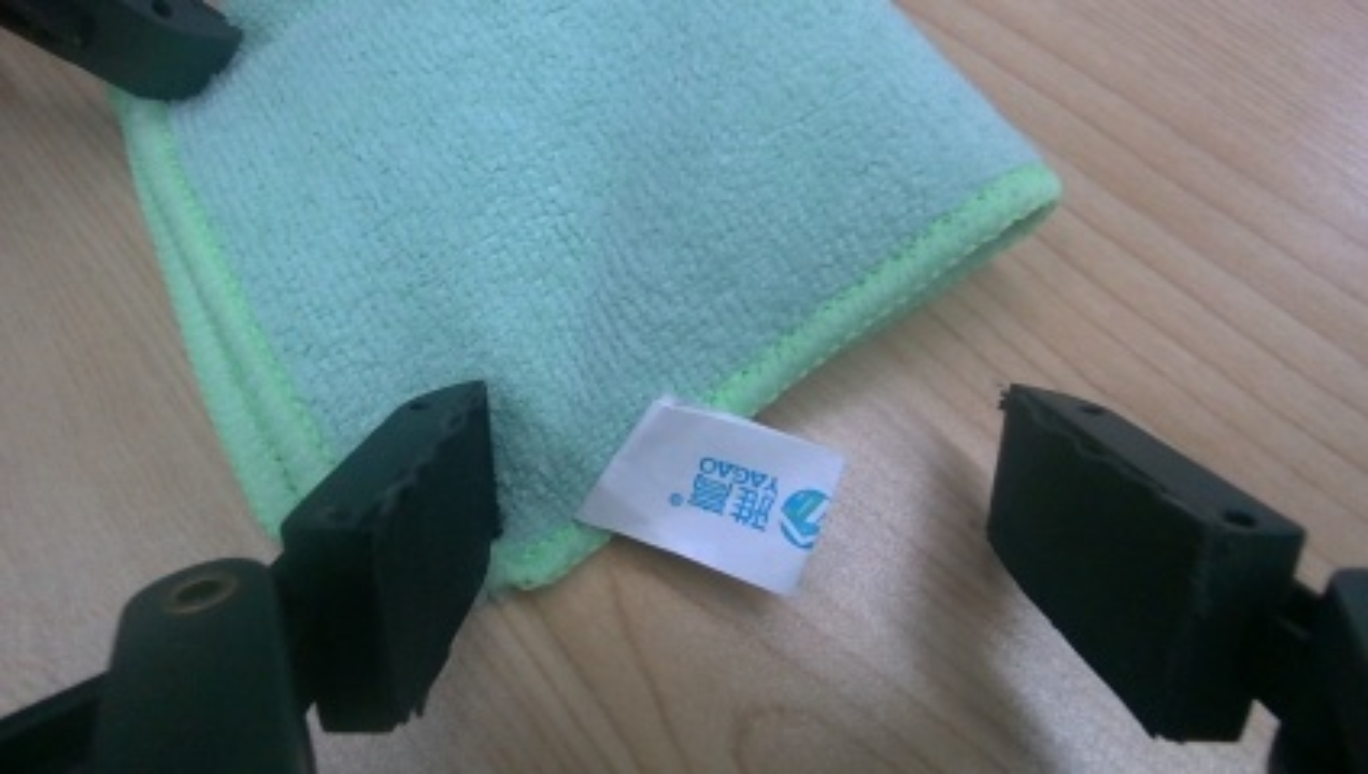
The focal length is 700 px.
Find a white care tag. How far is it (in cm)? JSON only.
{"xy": [714, 488], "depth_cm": 8.8}
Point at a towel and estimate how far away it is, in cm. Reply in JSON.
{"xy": [595, 201], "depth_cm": 9.8}
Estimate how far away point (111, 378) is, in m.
0.118
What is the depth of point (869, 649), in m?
0.099
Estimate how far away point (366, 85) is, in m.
0.122
